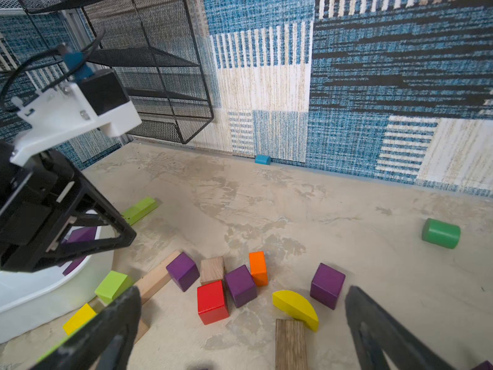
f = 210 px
If the aim is to nudge the dark purple cube @ (x=328, y=279) so it ends up nearer the small purple brick @ (x=182, y=269), should the gripper contact the dark purple cube @ (x=328, y=279) on its right or left side from the camera's perspective? -> right
Which edge should a side-to-side scan start from, right or left, if the red block @ (x=213, y=311) is meant to come after the dark purple cube @ (x=328, y=279)? -> right
